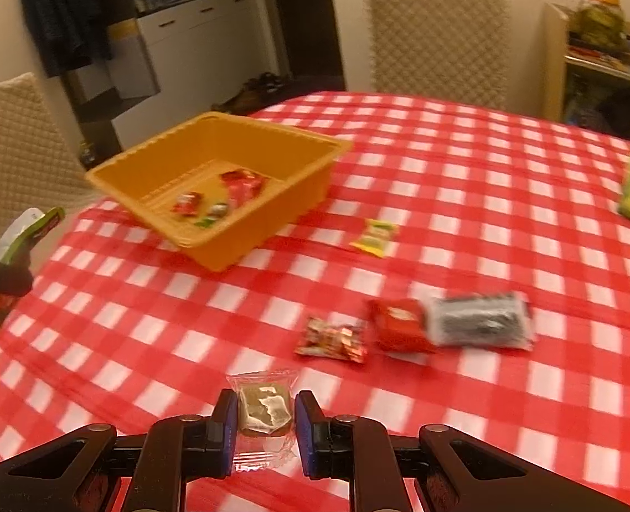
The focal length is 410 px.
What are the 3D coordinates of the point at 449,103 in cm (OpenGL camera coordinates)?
(23.5, 26.5, -65.4)

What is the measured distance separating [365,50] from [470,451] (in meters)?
1.531

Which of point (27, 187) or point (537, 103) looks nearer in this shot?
point (27, 187)

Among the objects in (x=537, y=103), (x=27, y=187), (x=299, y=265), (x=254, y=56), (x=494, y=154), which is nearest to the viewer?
(x=299, y=265)

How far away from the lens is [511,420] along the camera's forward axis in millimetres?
242

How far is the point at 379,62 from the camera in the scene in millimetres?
1178

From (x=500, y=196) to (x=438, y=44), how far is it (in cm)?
86.7

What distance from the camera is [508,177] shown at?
465 mm

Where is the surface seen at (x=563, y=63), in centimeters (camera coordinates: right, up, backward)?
(61.1, 47.7, -79.1)

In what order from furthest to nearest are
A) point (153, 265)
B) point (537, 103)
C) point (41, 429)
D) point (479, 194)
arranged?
point (537, 103) → point (479, 194) → point (153, 265) → point (41, 429)

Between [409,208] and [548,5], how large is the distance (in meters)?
1.019

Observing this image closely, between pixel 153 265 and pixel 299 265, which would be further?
pixel 153 265

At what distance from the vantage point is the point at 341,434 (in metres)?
0.093

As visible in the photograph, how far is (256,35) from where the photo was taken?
288.7 centimetres

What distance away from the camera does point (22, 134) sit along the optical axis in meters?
1.062

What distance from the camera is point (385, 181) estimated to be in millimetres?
481

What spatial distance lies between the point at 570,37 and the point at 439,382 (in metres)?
1.111

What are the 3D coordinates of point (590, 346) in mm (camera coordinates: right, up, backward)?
(225, -64, -274)

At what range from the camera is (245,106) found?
9.201 ft

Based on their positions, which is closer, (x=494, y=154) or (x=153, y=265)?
(x=153, y=265)

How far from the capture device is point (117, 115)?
197.7 centimetres

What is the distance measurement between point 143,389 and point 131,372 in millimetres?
23

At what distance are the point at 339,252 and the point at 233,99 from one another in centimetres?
274.8
